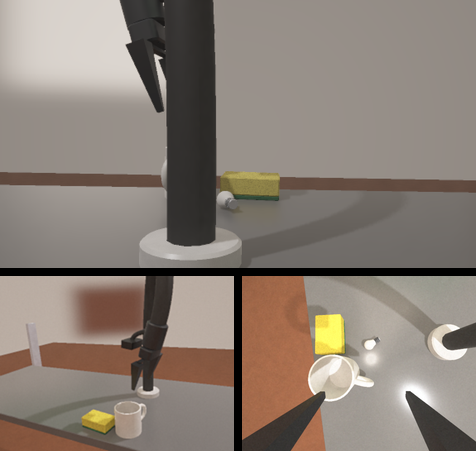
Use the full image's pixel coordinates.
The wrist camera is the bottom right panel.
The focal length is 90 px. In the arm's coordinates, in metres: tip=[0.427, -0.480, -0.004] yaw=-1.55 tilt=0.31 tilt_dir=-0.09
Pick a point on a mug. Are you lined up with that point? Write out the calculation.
Mug: pixel (335, 377)
Going straight down, the gripper lands at: (367, 381)
Offset right in the image ≈ -0.079 m
Offset up in the image ≈ 0.002 m
Image right, in the arm's axes = (cos(yaw), sin(yaw)) = (cos(-1.55), sin(-1.55)) = (0.021, -1.000)
Image up, in the arm's axes = (-sin(yaw), cos(yaw)) = (1.000, 0.021)
Move = offset right × image right + offset up × image up = -0.079 × (0.021, -1.000) + 0.002 × (1.000, 0.021) = (0.000, 0.079) m
Target = tip + move = (0.427, -0.480) + (0.000, 0.079) = (0.427, -0.401) m
Distance to move = √(0.000² + 0.079²) = 0.079 m
Lined up (within 0.02 m)? 0.079 ≥ 0.02, so no
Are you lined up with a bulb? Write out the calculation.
Bulb: pixel (371, 343)
Going straight down, the gripper lands at: (367, 381)
Offset right in the image ≈ 0.009 m
Offset up in the image ≈ 0.081 m
Image right, in the arm's axes = (cos(yaw), sin(yaw)) = (cos(-1.55), sin(-1.55)) = (0.021, -1.000)
Image up, in the arm's axes = (-sin(yaw), cos(yaw)) = (1.000, 0.021)
Move = offset right × image right + offset up × image up = 0.009 × (0.021, -1.000) + 0.081 × (1.000, 0.021) = (0.081, -0.007) m
Target = tip + move = (0.427, -0.480) + (0.081, -0.007) = (0.508, -0.487) m
Distance to move = √(0.081² + (-0.007)²) = 0.081 m
Lined up (within 0.02 m)? 0.081 ≥ 0.02, so no
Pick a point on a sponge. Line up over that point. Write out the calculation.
Sponge: pixel (329, 334)
Going straight down, the gripper lands at: (367, 381)
Offset right in the image ≈ -0.084 m
Offset up in the image ≈ 0.098 m
Image right, in the arm's axes = (cos(yaw), sin(yaw)) = (cos(-1.55), sin(-1.55)) = (0.021, -1.000)
Image up, in the arm's axes = (-sin(yaw), cos(yaw)) = (1.000, 0.021)
Move = offset right × image right + offset up × image up = -0.084 × (0.021, -1.000) + 0.098 × (1.000, 0.021) = (0.096, 0.086) m
Target = tip + move = (0.427, -0.480) + (0.096, 0.086) = (0.523, -0.394) m
Distance to move = √(0.096² + 0.086²) = 0.129 m
Lined up before the move (within 0.02 m)? 0.129 ≥ 0.02, so no
